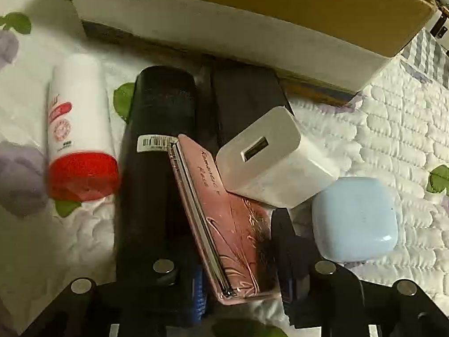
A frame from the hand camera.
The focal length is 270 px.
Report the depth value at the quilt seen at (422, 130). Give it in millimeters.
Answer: 188 millimeters
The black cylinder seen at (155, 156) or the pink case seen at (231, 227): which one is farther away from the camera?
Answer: the black cylinder
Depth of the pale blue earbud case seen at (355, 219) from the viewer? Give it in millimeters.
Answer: 126 millimeters
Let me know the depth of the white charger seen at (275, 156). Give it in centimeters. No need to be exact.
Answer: 10 centimeters
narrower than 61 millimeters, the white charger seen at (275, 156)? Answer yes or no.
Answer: yes
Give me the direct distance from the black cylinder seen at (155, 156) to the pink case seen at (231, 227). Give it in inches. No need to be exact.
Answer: 2 inches
